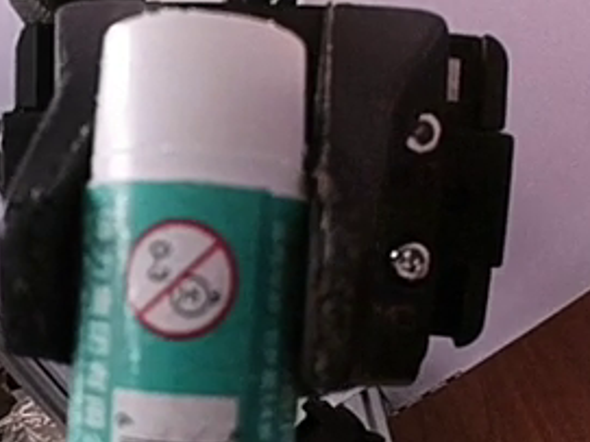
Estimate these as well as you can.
Q1. Is the surface at 101,382 nearer to the point the photo was taken from than the surface at 29,377?
A1. yes

Q2. whether the surface at 475,421 is farther from the viewer than the surface at 96,55
A2. yes

Q3. How far do you reckon the surface at 353,355 is from the surface at 414,438?
A3. about 65.1 cm

